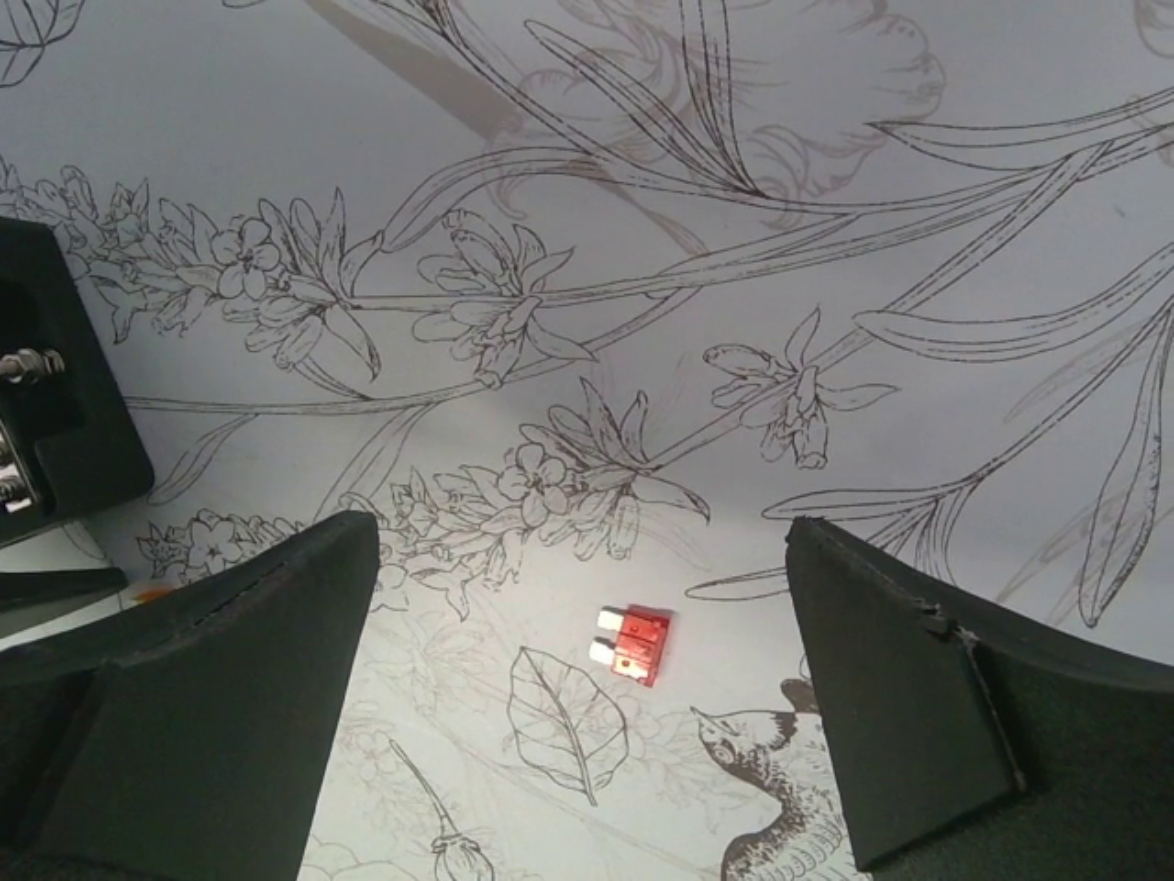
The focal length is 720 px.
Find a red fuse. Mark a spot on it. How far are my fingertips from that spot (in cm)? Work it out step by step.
Where the fingertips would meet: at (565, 532), depth: about 14.9 cm
Red fuse: at (642, 632), depth: about 19.2 cm
Forward = object depth - fingertip depth = 19.2 - 14.9 = 4.3 cm
Right of the fingertips: about 1.9 cm
Down from the fingertips: about 3.2 cm
Total distance = sqrt(forward^2 + right^2 + down^2) = sqrt(4.3^2 + 1.9^2 + 3.2^2) = 5.7 cm
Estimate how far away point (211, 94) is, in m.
0.192
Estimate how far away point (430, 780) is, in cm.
21.4
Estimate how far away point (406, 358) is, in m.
0.194
